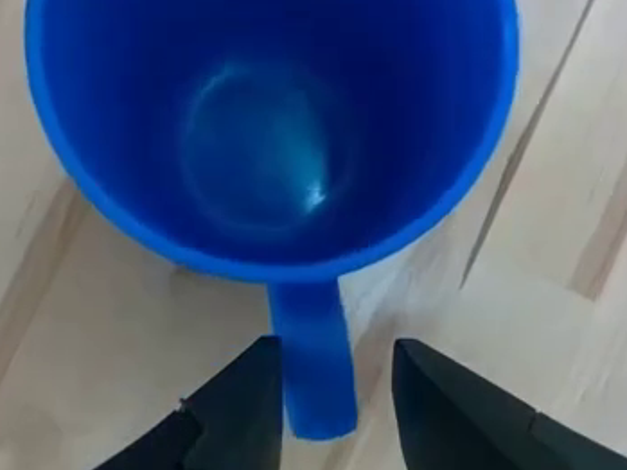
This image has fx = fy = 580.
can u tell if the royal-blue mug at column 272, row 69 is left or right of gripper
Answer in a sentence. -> For alignment with the royal-blue mug at column 272, row 69, the direction of travel is left.
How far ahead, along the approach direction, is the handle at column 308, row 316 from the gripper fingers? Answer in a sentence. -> Moving straight along its axis, the tool tip reaches the level of the handle at column 308, row 316 after 0.6 centimetres.
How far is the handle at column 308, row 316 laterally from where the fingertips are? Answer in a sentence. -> For the fingers to line up with the handle at column 308, row 316, the hand should shift 0.6 centimetres to the left.
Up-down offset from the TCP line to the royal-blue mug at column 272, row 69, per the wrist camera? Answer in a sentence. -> Aligning the fingers with the royal-blue mug at column 272, row 69, as seen in the wrist camera, takes a vertical move of 4.9 centimetres up.
